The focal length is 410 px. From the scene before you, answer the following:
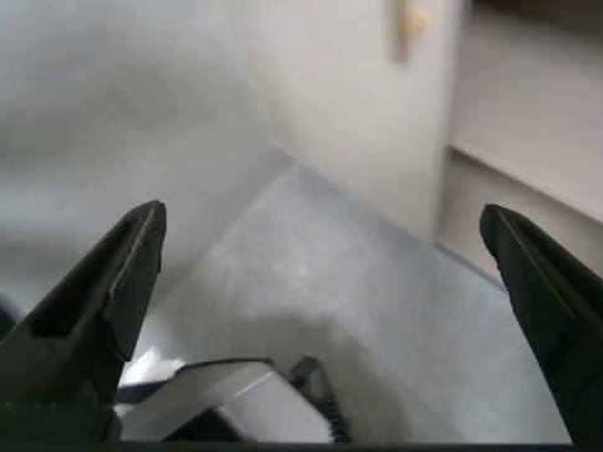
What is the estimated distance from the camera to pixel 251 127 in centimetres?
87.1

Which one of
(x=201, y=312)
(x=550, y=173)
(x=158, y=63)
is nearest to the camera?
(x=550, y=173)

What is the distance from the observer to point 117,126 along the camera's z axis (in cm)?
65.9

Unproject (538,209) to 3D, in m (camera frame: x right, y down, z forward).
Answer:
(0.415, -0.030, 0.729)

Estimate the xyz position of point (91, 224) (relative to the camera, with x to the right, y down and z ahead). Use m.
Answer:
(-0.376, -0.004, 0.734)

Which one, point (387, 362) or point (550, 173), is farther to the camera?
point (387, 362)

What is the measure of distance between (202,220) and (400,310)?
468mm

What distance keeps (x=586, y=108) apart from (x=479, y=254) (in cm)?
29.7

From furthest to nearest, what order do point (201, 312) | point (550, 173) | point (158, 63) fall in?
1. point (201, 312)
2. point (158, 63)
3. point (550, 173)

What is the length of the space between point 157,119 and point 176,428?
49.7cm

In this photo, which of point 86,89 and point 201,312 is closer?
point 86,89

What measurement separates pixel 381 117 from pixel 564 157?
22.1 cm

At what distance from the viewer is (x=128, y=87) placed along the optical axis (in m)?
0.633

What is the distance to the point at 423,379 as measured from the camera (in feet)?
2.522

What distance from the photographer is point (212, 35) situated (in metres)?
0.684

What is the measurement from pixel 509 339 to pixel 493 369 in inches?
2.52

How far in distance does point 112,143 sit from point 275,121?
1.058 ft

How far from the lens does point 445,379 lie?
760mm

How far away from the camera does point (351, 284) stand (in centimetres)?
88.5

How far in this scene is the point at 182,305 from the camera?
974mm

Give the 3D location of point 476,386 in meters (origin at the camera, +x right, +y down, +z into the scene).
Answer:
(0.313, 0.286, 0.743)

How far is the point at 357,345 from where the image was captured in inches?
32.55

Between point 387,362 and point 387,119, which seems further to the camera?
point 387,362
